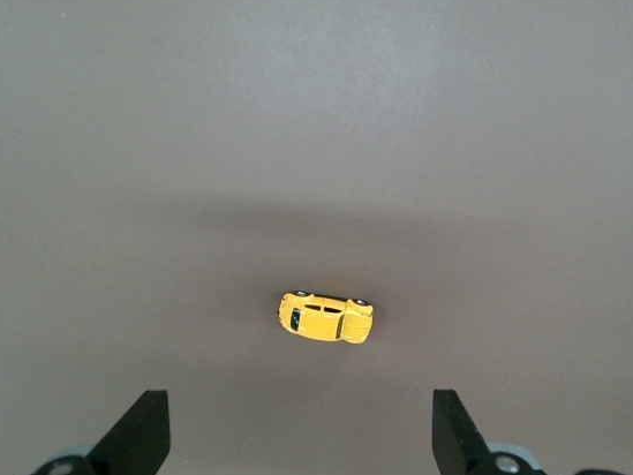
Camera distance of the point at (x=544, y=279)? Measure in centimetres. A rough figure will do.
50cm.

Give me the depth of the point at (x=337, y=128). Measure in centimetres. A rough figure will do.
47cm.

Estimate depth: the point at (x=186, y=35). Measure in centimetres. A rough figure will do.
46cm.

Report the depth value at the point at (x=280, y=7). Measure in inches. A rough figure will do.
18in.

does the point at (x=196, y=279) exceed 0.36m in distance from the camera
Yes.

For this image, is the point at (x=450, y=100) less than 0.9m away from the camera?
Yes.

